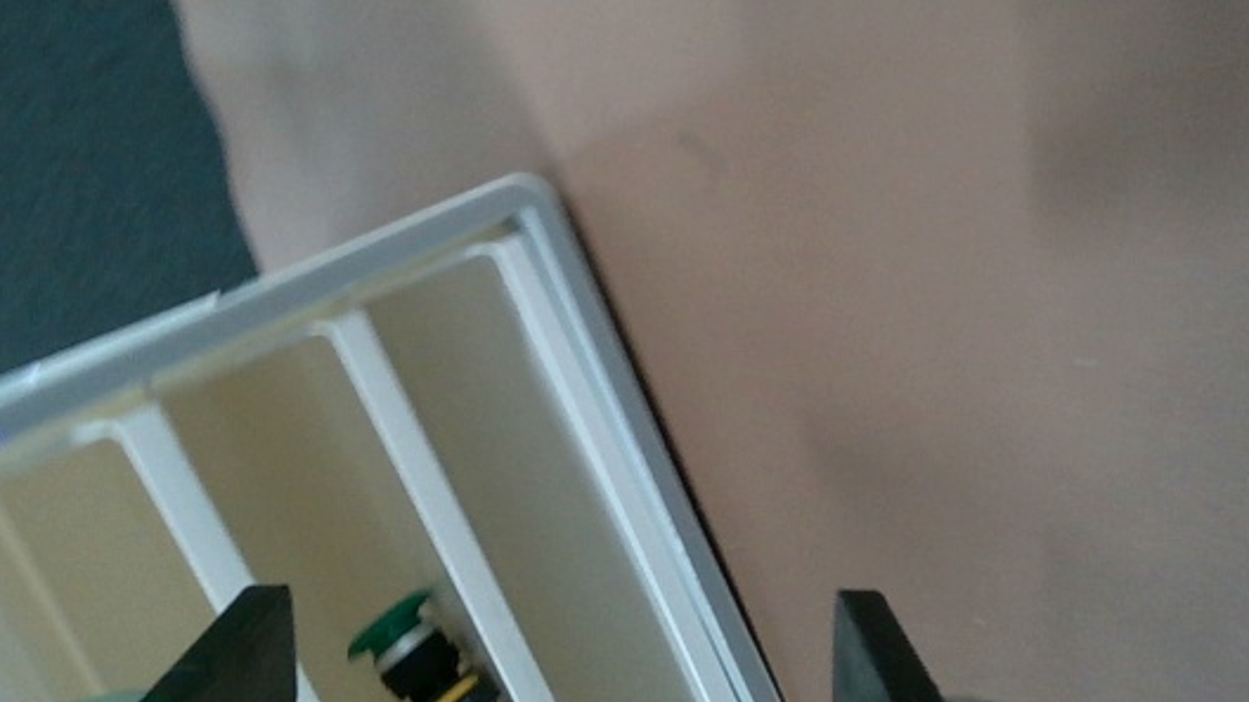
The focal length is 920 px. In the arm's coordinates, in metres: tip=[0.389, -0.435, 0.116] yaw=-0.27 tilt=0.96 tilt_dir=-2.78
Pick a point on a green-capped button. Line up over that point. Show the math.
Green-capped button: at (434, 686)
Spot straight below the gripper: (945, 352)
Offset right in the picture ≈ -0.128 m
Offset up in the picture ≈ -0.184 m
Picture right, in the arm's axes = (cos(yaw), sin(yaw)) = (cos(-0.27), sin(-0.27)) = (0.964, -0.267)
Picture up, in the arm's axes = (-sin(yaw), cos(yaw)) = (0.267, 0.964)
Move = offset right × picture right + offset up × picture up = -0.128 × (0.964, -0.267) + (-0.184) × (0.267, 0.964) = (-0.173, -0.143) m
New position = tip + move = (0.389, -0.435) + (-0.173, -0.143) = (0.216, -0.578) m
Distance to move = √((-0.173)² + (-0.143)²) = 0.224 m
Lined up before the move (within 0.02 m)? 0.224 ≥ 0.02, so no
